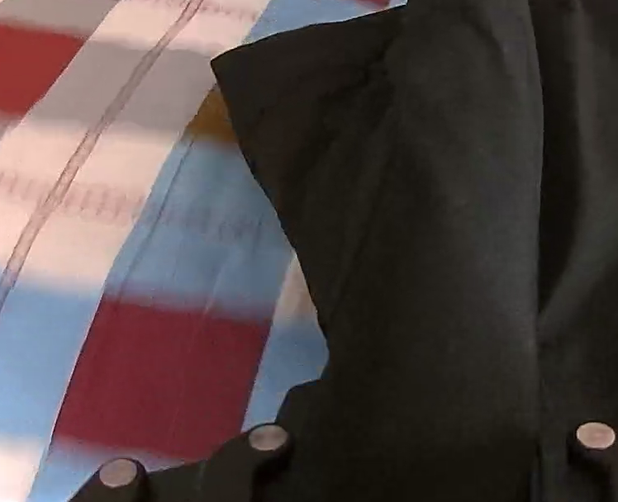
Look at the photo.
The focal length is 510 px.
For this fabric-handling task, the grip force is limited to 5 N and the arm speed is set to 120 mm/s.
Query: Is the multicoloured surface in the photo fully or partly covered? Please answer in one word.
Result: Partly
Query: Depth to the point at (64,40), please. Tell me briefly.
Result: Maybe 24.6 centimeters.
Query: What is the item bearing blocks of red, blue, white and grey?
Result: A checked cloth
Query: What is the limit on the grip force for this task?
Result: 5 N
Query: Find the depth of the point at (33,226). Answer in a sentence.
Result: It's 20.1 centimeters away.
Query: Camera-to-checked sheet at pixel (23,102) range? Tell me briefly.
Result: Around 22.4 centimeters.
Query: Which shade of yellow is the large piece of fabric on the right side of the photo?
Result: The large piece of fabric on the right is not yellow but black.
